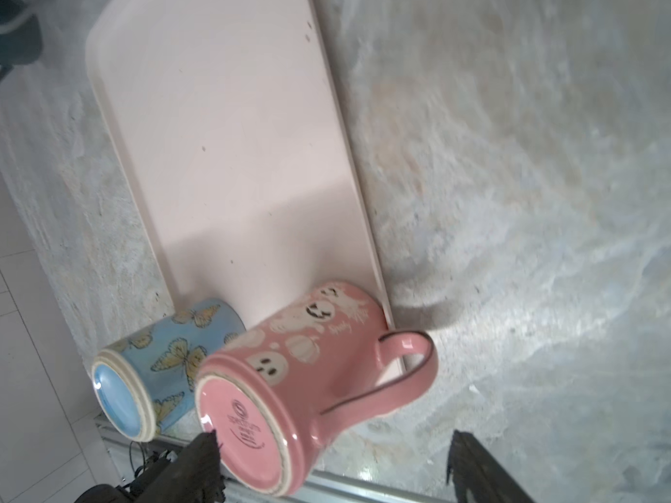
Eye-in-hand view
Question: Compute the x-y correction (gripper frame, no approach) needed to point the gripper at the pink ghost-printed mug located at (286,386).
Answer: Left 0.9 inches, down 1.6 inches

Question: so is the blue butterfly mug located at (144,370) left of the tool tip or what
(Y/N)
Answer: Y

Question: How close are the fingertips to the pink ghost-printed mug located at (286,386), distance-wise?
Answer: About 3.1 inches

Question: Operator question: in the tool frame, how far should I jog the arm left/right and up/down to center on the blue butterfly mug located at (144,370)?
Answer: Left 5.8 inches, down 3.9 inches

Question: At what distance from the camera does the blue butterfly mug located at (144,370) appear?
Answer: About 10.2 inches

